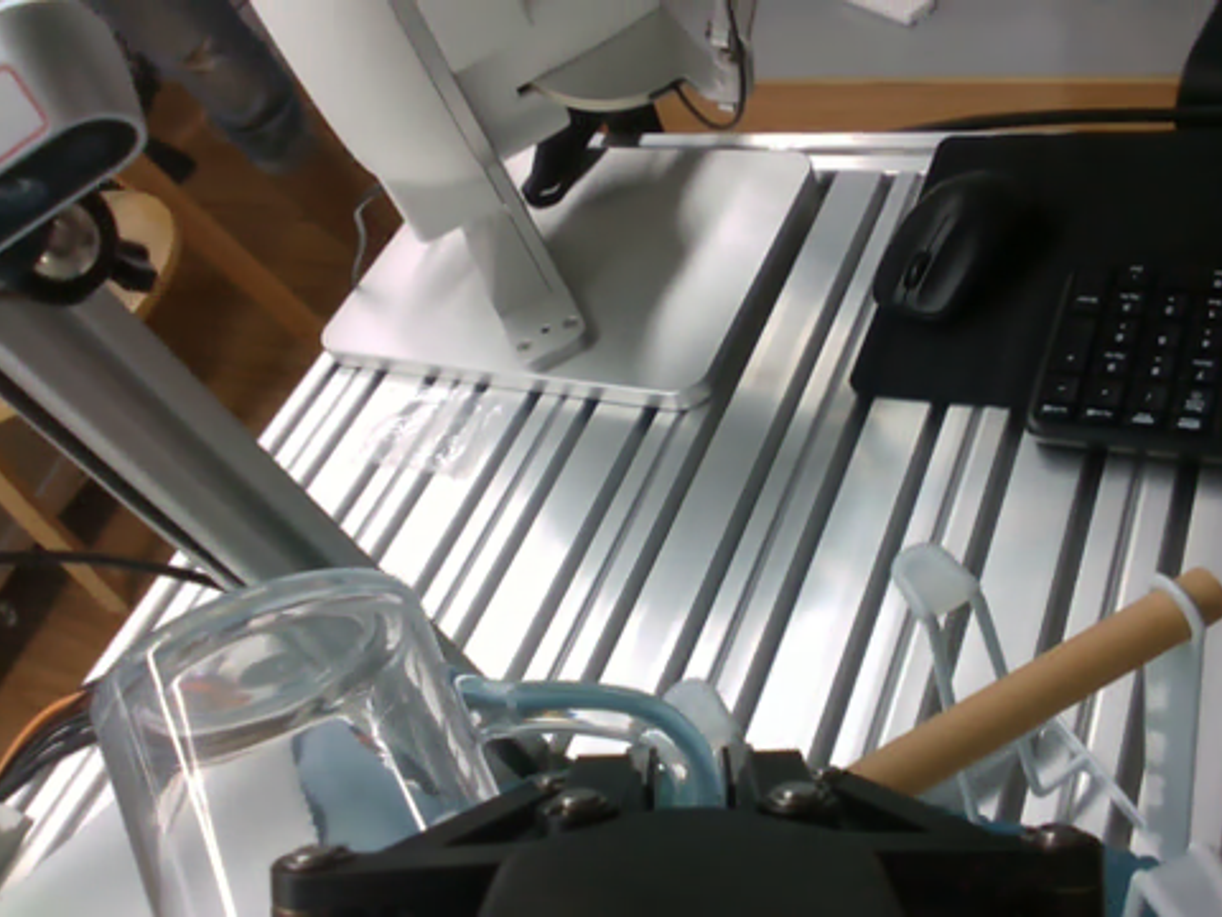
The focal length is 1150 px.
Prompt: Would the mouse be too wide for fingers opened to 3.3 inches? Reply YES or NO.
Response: NO

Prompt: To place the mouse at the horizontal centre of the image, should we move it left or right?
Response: left

